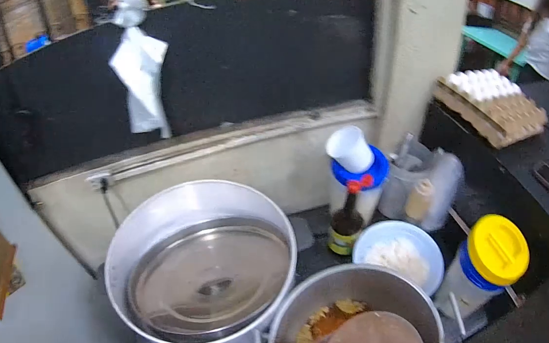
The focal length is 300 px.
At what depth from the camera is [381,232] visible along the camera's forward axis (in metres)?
0.802

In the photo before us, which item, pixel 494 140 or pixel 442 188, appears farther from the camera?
pixel 442 188

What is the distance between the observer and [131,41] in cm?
55.4

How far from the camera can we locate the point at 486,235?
0.543 meters

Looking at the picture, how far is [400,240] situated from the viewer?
0.806 meters

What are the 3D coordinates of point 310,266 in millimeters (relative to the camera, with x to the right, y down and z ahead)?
(108, 286, 872)

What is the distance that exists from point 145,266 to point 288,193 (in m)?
0.464

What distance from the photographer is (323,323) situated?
641 mm

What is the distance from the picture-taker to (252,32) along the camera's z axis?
717 mm

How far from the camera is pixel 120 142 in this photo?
0.679 metres

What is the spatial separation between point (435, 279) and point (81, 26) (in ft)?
3.560

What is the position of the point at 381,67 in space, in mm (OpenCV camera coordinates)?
(296, -289, 763)

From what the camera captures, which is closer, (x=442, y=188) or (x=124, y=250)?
(x=124, y=250)

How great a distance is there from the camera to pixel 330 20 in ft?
2.401

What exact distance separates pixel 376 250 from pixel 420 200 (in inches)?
7.47

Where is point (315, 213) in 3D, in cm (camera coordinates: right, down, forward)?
(12.9, 13.1, 92.8)

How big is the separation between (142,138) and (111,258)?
0.994 feet

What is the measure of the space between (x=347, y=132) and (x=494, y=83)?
1.754ft

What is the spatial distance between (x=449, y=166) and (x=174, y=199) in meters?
0.747

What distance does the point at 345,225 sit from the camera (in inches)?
30.20
